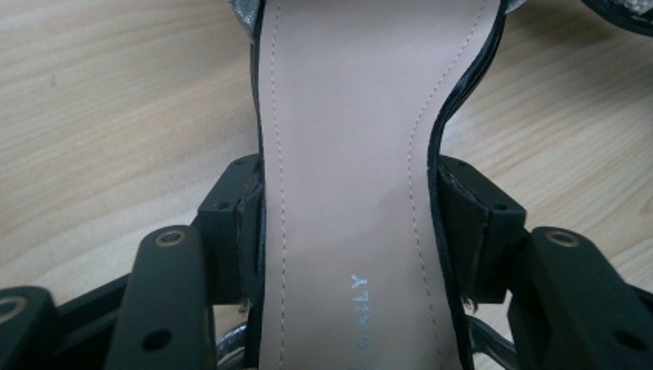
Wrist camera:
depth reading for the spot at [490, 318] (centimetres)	16.5
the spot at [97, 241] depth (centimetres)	15.7
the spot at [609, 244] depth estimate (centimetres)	18.1
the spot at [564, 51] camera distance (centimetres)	21.4
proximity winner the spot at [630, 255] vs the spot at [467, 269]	spot at [467, 269]
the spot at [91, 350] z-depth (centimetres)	6.2
